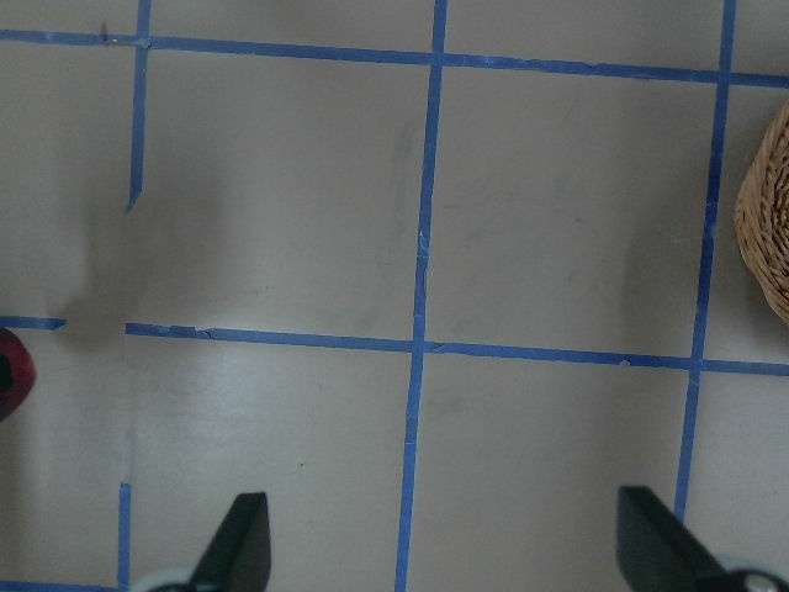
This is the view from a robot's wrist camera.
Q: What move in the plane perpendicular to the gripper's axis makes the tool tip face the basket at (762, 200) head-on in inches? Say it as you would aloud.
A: Right ten inches / up four inches.
